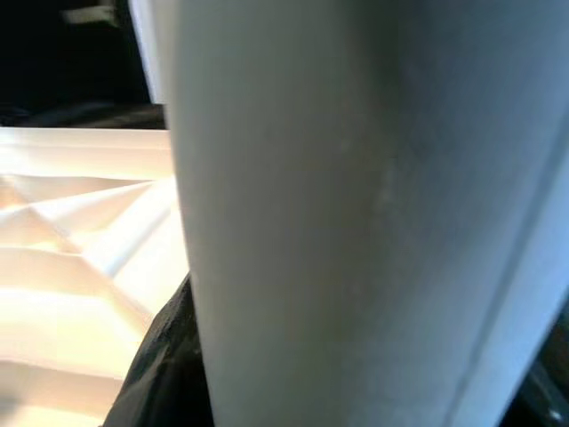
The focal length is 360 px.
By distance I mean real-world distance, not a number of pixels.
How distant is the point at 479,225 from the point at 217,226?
3.8cm

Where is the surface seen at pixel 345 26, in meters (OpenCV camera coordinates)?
(0.007, -0.021, 0.041)

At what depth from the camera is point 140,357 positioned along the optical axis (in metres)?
0.063

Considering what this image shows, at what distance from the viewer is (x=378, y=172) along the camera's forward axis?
0.045m

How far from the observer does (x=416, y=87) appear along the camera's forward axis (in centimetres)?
4.1

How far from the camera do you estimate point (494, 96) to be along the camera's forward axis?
0.042 meters

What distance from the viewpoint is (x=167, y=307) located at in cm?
7.1

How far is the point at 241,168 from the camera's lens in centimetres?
5.1

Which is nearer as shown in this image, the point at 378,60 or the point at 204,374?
the point at 378,60

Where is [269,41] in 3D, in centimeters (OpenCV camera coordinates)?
(-0.2, -2.1, 4.4)

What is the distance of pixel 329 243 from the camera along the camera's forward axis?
5.0cm

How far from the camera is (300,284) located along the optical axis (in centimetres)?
5.3

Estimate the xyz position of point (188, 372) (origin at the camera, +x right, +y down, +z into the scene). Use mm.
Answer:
(-17, 28, 61)

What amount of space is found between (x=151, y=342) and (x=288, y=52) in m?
0.054

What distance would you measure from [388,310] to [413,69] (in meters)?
0.033

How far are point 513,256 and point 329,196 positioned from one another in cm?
3.0

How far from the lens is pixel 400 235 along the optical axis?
0.158 feet
